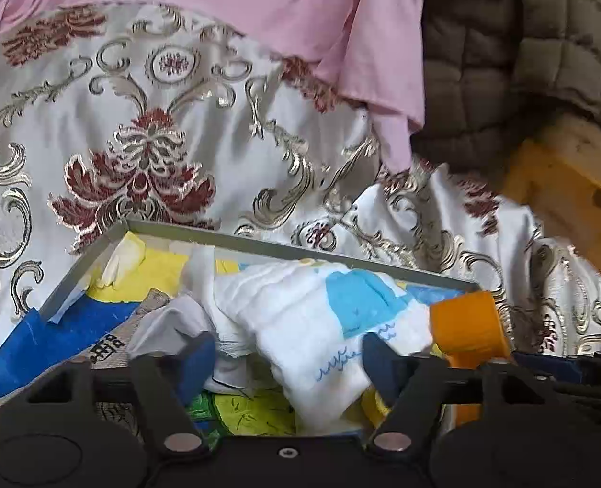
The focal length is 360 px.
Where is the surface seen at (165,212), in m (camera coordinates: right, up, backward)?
(-0.130, 0.031, -0.327)

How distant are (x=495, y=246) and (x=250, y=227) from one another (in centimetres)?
26.8

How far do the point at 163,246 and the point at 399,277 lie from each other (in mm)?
219

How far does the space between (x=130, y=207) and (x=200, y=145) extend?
0.092m

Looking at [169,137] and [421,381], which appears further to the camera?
[169,137]

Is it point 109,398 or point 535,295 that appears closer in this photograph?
point 109,398

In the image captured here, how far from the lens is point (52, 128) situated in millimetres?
275

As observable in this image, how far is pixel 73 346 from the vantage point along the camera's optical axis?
0.646 feet

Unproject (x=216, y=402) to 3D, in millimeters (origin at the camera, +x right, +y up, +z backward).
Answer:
(-52, -100, -205)

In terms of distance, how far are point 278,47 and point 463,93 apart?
386 mm

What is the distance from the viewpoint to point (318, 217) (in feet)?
1.232

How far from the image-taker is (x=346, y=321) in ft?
0.602

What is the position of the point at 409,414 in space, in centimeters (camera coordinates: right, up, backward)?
(2.3, -3.6, -6.8)

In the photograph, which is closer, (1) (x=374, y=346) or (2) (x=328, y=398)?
(1) (x=374, y=346)

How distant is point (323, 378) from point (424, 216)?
0.325 metres

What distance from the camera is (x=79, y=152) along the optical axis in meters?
0.290

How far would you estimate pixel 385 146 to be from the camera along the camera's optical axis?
1.584ft

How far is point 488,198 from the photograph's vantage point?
1.328ft

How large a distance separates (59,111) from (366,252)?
0.344m

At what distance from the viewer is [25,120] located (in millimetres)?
260

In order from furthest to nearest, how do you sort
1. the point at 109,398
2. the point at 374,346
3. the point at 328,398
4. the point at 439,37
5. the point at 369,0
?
the point at 439,37 > the point at 369,0 > the point at 328,398 > the point at 374,346 > the point at 109,398

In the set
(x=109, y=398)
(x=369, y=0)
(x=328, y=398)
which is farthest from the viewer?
(x=369, y=0)

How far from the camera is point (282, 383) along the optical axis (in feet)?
0.542
